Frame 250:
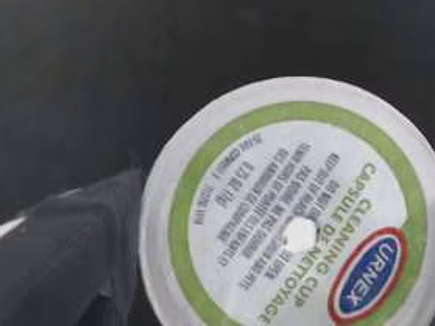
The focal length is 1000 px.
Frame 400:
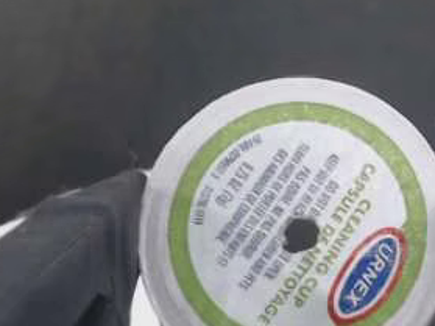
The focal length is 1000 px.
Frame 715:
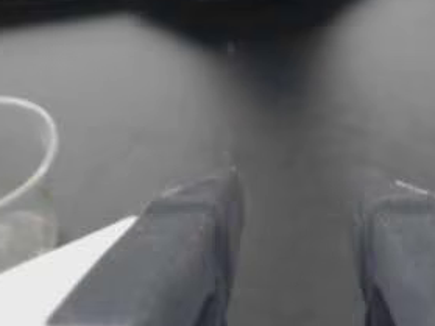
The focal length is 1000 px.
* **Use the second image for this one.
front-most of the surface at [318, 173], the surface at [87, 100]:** the surface at [318, 173]
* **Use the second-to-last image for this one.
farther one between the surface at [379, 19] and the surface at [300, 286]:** the surface at [379, 19]
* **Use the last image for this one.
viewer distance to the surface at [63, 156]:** 0.63 m
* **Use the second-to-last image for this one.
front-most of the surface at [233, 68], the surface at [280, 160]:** the surface at [280, 160]
